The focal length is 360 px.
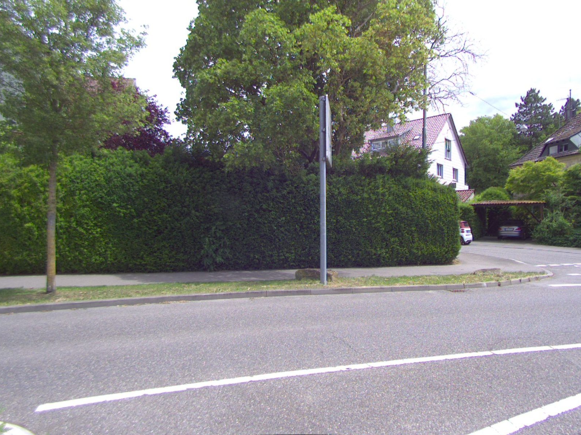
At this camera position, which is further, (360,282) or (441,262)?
(441,262)

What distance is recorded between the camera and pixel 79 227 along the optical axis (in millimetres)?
11015

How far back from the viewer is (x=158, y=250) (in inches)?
451

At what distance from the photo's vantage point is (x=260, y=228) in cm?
1202

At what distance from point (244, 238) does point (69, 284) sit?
5.00 meters

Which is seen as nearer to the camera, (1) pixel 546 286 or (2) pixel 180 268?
(1) pixel 546 286

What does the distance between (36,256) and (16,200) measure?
169 cm

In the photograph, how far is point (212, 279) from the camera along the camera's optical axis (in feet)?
31.1

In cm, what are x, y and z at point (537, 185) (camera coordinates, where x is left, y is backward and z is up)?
(-1790, -2535, 227)

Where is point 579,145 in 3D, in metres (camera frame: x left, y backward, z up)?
(-20.49, -24.78, 4.94)

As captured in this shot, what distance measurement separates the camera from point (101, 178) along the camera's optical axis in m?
11.2

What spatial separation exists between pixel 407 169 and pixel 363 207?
279cm

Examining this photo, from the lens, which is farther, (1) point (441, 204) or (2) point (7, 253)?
(1) point (441, 204)

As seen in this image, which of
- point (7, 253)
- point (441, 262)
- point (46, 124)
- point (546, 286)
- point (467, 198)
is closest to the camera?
point (46, 124)

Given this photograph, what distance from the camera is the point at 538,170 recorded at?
24.9 meters

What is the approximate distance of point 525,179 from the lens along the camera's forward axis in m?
26.0

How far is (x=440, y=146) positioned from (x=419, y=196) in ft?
79.5

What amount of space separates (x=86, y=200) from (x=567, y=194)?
1091 inches

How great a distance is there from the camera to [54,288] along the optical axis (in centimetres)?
807

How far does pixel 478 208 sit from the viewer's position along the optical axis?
93.2ft

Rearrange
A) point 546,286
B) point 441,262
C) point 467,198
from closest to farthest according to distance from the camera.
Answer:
point 546,286 → point 441,262 → point 467,198

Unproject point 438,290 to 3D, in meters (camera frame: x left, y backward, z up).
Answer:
(-3.48, -8.30, -1.65)

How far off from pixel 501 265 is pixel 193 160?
37.4 feet
